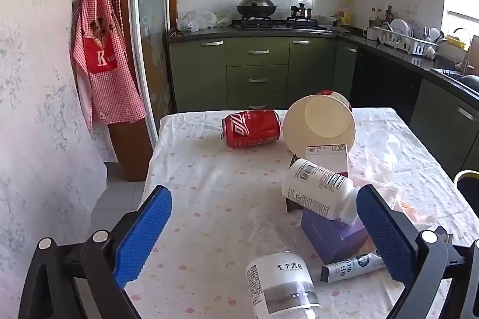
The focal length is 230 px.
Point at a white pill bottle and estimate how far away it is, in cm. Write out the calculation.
Pixel: (321, 190)
Edges: (314, 212), (332, 171)
Span in the image = sqrt((332 - 314)^2 + (212 - 171)^2) = 45 px
True span: about 4.5 cm
Distance = focal length * true span / span in the image = 230 * 4.5 / 45 = 23.0 cm
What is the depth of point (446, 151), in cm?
78.8
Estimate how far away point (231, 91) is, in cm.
168.9
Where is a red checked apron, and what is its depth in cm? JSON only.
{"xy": [100, 44], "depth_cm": 76.3}
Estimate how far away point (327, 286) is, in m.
0.217
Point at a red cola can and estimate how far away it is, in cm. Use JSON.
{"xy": [251, 127], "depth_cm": 45.1}
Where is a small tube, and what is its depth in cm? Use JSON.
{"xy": [364, 263], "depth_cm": 21.4}
